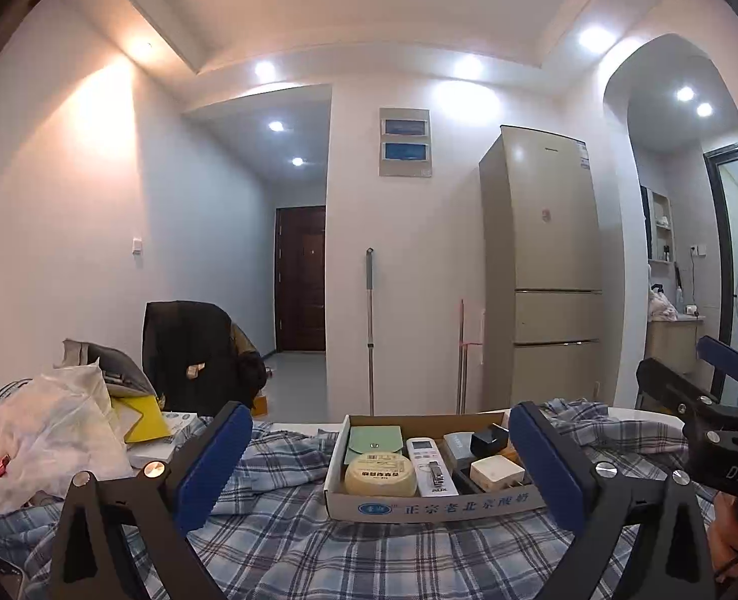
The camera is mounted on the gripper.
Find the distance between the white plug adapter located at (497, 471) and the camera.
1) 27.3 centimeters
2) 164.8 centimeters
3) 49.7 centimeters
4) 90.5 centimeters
1)
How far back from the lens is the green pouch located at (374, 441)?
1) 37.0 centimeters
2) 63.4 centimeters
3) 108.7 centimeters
1)
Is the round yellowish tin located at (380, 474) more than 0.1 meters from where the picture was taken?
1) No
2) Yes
2)
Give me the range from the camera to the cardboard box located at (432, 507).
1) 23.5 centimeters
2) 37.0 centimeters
1)
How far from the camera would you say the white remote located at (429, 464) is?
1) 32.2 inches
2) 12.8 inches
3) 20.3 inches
2)
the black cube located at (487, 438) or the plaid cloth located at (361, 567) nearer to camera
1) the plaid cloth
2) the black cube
1)
